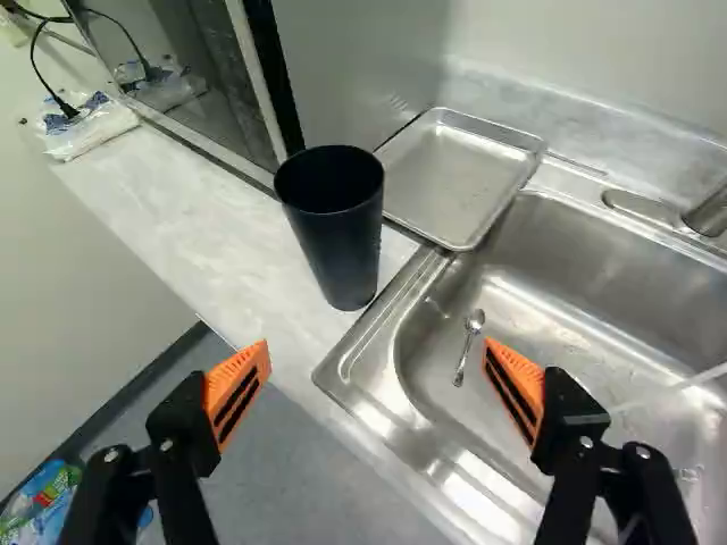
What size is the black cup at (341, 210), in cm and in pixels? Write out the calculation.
True size ~ 15.4 cm
Opposite edges: (315, 148), (375, 288)
Size in pixels = sqrt((375 - 315)**2 + (288 - 148)**2) = 152 px
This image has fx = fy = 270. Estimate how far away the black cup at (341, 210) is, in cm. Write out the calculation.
Depth = focal length * true size / size in pixels = 270 * 15.4 / 152 = 27.4 cm
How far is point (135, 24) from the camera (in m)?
0.317
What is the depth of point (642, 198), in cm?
42.6
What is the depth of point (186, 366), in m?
1.150
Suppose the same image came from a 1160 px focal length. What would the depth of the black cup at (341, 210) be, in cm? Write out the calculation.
Depth = focal length * true size / size in pixels = 1160 * 15.4 / 152 = 117.5 cm
